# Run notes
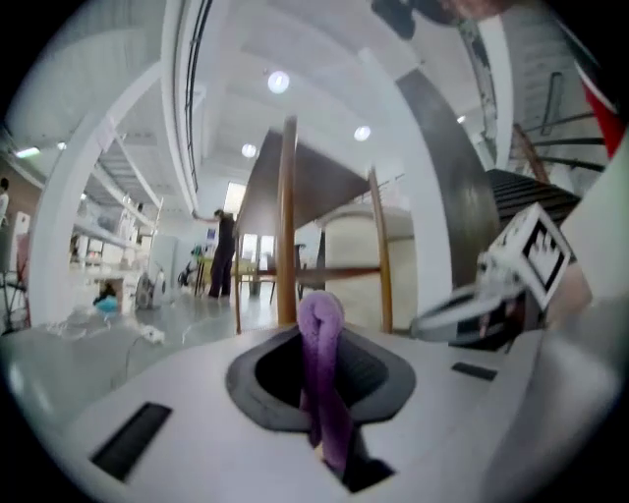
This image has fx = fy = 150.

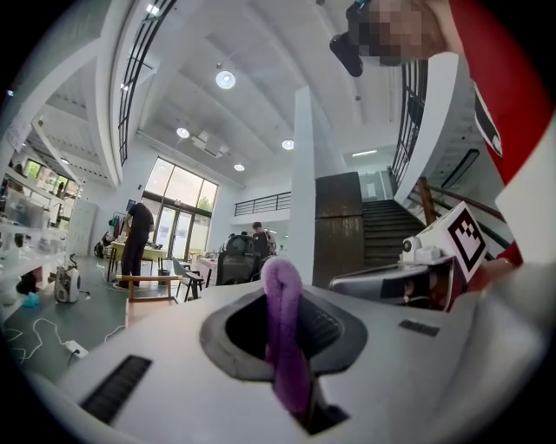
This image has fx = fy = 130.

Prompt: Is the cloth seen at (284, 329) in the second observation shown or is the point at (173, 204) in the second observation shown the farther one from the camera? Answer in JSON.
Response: {"answer": "point at (173, 204) in the second observation shown"}

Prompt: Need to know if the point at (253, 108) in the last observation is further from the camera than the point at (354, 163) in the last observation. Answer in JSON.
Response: {"answer": false}

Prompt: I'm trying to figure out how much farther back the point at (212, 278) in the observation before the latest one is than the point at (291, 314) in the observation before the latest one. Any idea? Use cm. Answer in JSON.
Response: {"answer_cm": 186}

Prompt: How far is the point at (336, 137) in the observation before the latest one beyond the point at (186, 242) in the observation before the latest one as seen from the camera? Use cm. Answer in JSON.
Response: {"answer_cm": 85}

